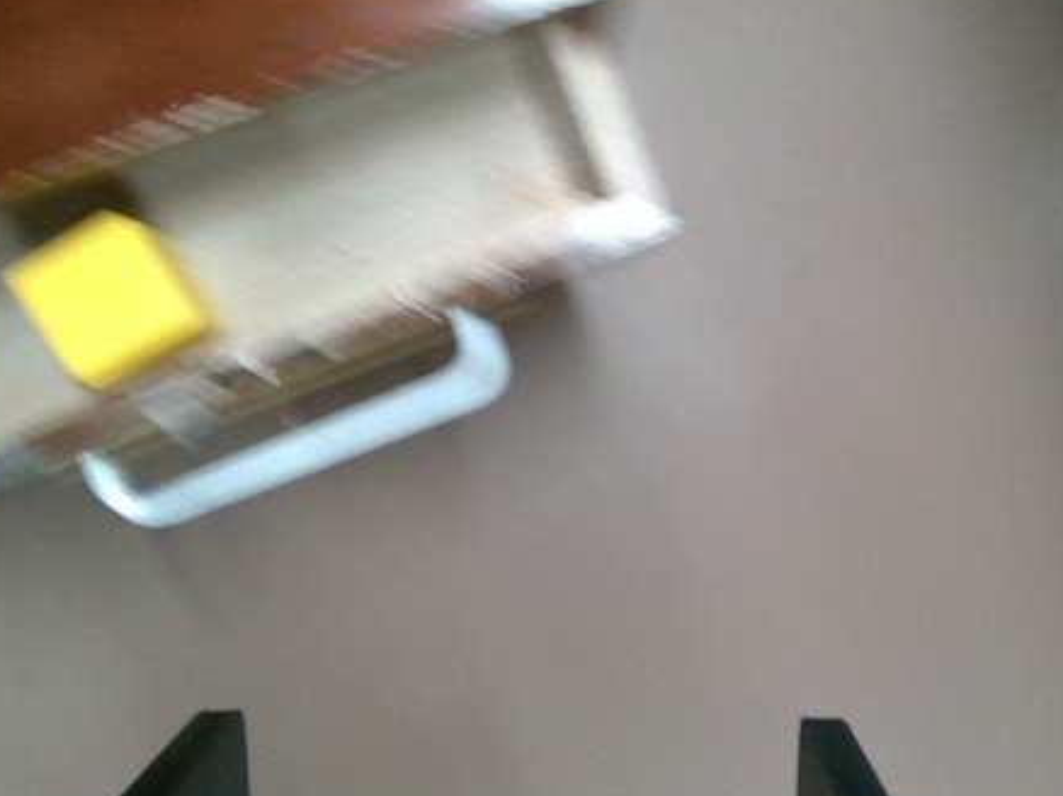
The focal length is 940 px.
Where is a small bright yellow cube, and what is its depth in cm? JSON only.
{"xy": [105, 292], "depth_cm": 35.3}
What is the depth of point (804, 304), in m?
0.56
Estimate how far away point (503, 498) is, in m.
0.54
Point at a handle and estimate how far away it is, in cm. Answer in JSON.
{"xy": [476, 377], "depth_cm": 48.9}
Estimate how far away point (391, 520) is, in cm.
53.5
